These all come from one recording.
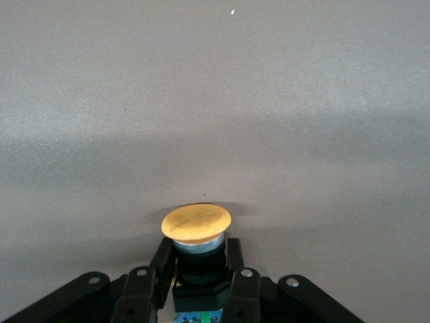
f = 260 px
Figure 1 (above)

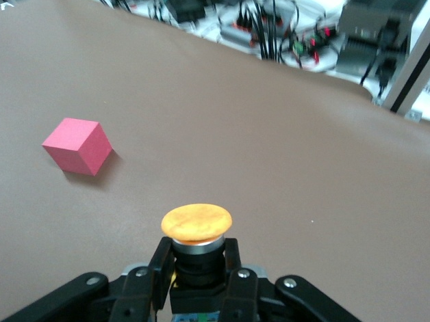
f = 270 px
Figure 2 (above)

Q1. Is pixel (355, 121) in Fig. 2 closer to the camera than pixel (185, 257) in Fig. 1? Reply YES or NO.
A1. NO

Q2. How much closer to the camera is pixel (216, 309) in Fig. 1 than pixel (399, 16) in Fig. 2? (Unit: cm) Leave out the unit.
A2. 32

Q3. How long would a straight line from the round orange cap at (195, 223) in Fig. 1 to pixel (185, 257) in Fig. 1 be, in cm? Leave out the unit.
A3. 2

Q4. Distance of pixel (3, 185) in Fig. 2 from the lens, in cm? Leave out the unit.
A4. 40

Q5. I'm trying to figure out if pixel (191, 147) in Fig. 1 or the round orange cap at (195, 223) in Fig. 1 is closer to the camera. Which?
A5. round orange cap at (195, 223) in Fig. 1

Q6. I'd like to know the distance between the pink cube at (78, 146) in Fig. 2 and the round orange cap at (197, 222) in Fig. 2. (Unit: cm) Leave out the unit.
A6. 29

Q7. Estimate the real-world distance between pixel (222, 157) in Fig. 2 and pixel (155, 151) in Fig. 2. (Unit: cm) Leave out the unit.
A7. 11

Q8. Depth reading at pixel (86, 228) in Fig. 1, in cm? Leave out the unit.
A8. 16

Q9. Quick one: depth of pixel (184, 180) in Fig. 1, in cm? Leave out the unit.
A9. 16

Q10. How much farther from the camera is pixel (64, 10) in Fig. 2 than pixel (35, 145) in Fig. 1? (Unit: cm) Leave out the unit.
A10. 69

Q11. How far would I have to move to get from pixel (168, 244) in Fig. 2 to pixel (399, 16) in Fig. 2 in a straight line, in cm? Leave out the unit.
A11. 55

